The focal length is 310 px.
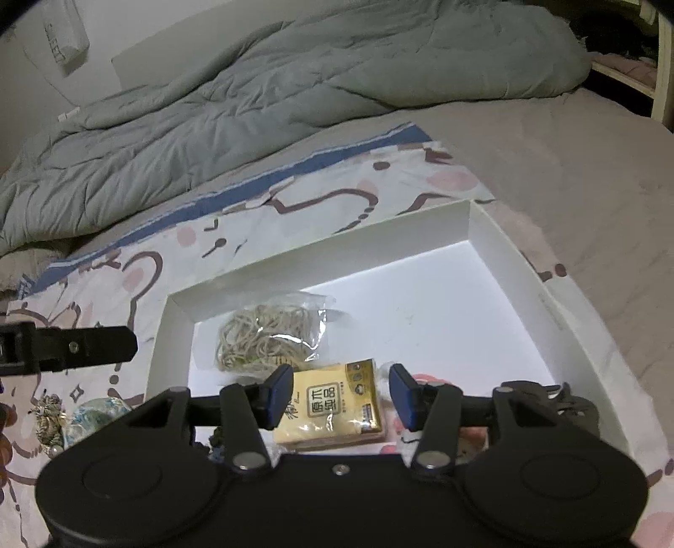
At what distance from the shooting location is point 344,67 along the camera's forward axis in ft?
1.769

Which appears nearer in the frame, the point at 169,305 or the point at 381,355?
the point at 381,355

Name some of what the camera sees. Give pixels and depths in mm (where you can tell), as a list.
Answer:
- white shallow box (544, 295): 194 mm
- yellow tissue pack (333, 405): 197 mm
- black clip (544, 396)

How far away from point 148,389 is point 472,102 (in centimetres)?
76.3

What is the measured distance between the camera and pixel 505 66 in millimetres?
532

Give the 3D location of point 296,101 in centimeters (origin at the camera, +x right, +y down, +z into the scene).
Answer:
(-9.7, -38.8, 54.9)

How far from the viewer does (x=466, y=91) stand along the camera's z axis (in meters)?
0.555

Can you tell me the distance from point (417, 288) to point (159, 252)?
1.217 feet

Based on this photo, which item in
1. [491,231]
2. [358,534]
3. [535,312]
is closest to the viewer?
[358,534]

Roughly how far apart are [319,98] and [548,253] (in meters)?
0.527

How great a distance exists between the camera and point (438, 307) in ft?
0.854

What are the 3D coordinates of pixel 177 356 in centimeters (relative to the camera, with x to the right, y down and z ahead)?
(-16.2, 6.2, 26.9)

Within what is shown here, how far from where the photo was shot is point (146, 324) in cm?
32.8

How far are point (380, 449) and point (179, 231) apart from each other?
0.411 m

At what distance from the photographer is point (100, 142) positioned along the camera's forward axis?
0.584 meters

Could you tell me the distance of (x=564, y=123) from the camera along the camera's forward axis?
0.461m

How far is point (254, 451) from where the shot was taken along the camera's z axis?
0.189 ft

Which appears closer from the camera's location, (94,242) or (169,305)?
(169,305)
